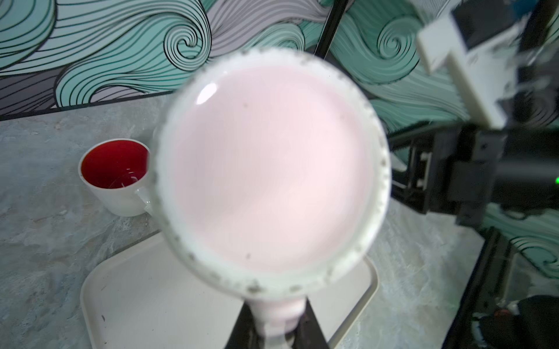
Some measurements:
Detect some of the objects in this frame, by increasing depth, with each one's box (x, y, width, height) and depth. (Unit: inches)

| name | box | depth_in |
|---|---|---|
| white tray | [80, 233, 298, 116] | 10.2 |
| white mug | [78, 138, 74, 79] | 12.0 |

